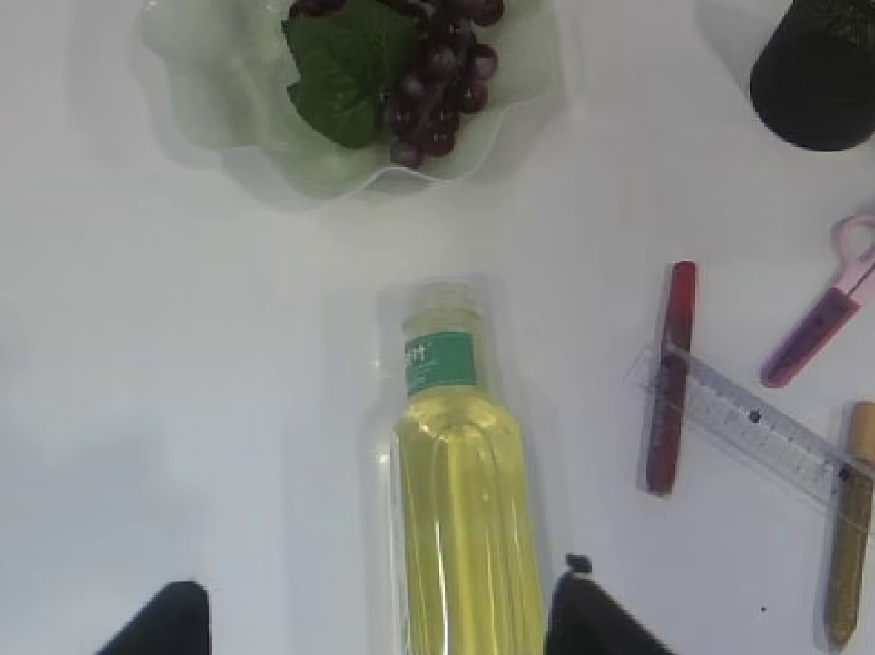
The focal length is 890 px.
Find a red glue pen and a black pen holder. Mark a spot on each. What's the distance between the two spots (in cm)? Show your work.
Red glue pen: at (668, 378), depth ≈ 46.6 cm
Black pen holder: at (845, 73), depth ≈ 46.5 cm
Difference across the image ≈ 18.1 cm
Depth difference = 46.6 − 46.5 = 0.1 cm
Total distance = √(difference across the image² + depth difference²) = √(18.1² + 0.1²) = 18.1 cm
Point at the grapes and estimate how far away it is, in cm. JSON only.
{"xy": [416, 84], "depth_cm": 47.7}
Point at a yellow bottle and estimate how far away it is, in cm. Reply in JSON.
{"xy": [462, 527], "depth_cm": 39.5}
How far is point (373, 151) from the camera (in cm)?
49.1
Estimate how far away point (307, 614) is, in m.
0.435
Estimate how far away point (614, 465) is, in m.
0.459
